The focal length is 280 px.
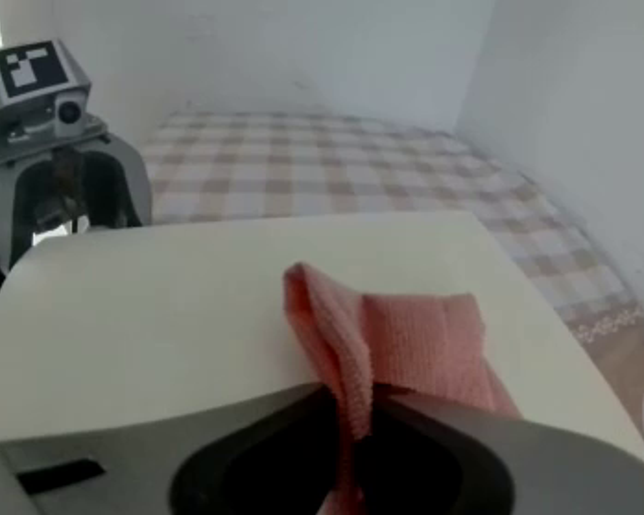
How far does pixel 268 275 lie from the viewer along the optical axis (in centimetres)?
15.3

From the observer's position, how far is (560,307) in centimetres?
22.4

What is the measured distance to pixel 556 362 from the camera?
11.9 centimetres

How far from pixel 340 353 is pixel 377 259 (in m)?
0.086

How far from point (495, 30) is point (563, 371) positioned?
2.196 ft

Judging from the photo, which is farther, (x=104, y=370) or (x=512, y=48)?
(x=512, y=48)

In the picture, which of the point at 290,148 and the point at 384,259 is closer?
the point at 384,259

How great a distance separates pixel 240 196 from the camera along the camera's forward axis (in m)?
0.306

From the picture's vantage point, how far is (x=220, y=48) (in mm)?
452

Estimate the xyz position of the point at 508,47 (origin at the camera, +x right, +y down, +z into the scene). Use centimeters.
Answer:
(36.7, -42.4, 39.9)

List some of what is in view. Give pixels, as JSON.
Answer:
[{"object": "cloth", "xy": [393, 333]}]

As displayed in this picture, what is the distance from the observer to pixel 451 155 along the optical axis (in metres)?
0.449

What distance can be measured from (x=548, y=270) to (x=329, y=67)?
1.745 ft

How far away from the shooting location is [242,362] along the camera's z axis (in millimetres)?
118

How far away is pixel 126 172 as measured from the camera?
7.31 inches

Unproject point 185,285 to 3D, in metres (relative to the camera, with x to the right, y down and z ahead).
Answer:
(-0.073, 0.015, 0.142)

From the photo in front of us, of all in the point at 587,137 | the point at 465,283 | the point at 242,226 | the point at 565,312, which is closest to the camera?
the point at 465,283

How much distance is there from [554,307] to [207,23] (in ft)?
2.299
